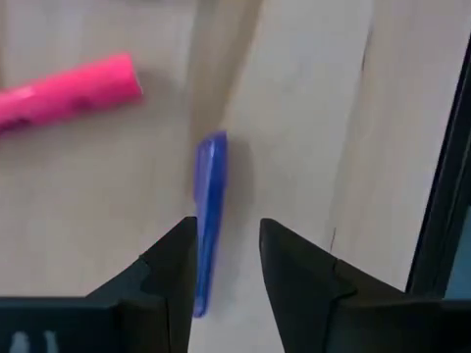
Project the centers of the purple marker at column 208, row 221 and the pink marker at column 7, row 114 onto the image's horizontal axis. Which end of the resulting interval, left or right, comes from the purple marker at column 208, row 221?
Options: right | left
right

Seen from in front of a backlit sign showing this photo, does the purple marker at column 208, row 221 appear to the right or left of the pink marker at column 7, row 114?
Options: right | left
right

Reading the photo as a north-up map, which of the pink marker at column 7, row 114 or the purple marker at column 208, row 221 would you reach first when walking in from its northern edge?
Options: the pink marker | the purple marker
the pink marker

